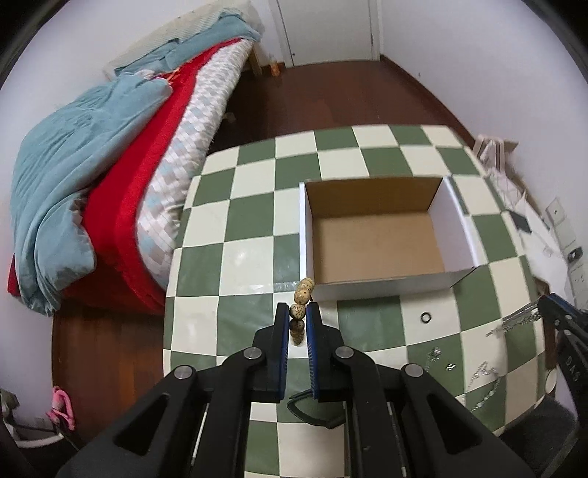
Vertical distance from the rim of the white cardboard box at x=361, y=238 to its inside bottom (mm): 69 mm
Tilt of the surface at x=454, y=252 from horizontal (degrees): 90 deg
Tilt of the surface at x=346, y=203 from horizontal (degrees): 87 deg
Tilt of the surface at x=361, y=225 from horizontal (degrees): 0 deg
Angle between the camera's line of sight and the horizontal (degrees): 60 deg
